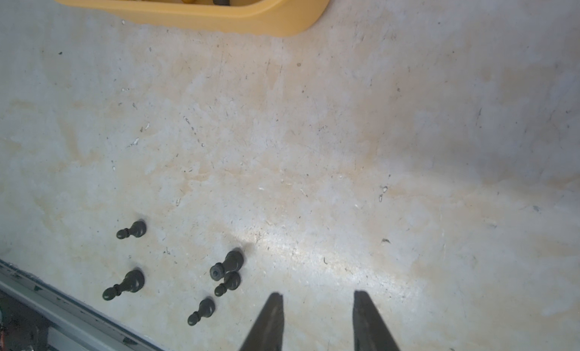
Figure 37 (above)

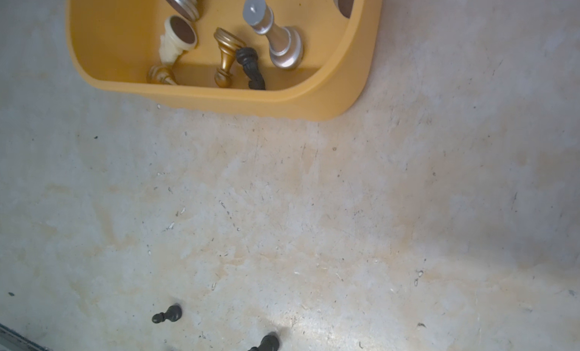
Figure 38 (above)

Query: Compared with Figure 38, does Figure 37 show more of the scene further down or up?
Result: down
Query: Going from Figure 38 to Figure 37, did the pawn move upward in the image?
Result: yes
